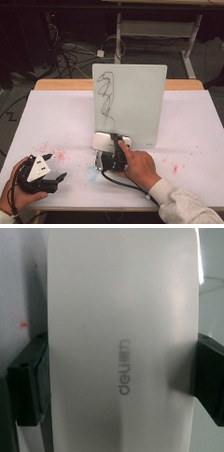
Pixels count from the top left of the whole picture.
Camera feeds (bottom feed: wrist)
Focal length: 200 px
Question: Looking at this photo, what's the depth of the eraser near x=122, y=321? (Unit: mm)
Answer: 81mm.

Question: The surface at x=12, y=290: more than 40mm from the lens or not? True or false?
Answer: True.

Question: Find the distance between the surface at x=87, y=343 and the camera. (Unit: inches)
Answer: About 3.2in.

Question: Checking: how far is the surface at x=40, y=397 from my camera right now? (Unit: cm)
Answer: It's roughly 7.3cm from the lens.

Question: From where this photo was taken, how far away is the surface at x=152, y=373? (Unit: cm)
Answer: Roughly 8.4cm from the viewpoint.

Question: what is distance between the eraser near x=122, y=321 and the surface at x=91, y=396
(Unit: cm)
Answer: My estimate is 3.4cm.

